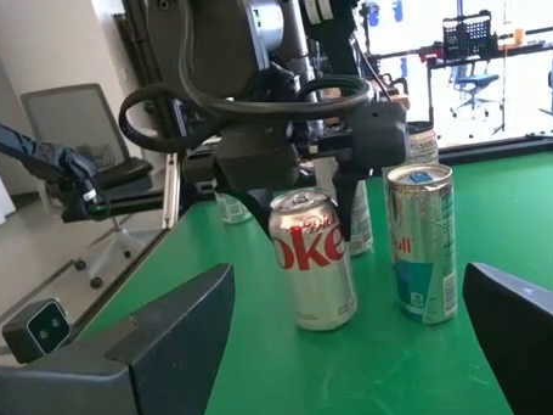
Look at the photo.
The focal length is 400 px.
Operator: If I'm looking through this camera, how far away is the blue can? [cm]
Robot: 33.1 cm
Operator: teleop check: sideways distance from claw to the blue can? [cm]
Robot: 7.4 cm to the right
